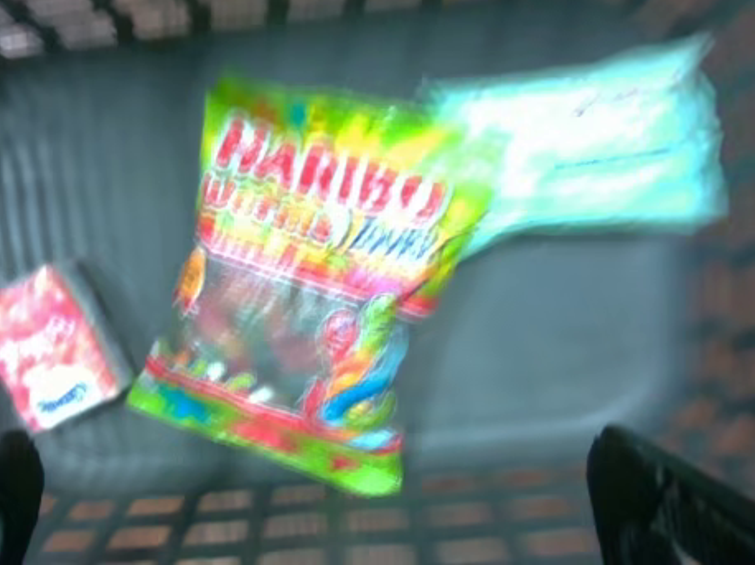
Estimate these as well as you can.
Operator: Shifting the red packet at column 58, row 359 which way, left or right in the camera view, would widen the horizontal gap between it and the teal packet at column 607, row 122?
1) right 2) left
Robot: 2
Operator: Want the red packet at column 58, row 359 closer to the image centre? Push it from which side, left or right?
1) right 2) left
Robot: 2
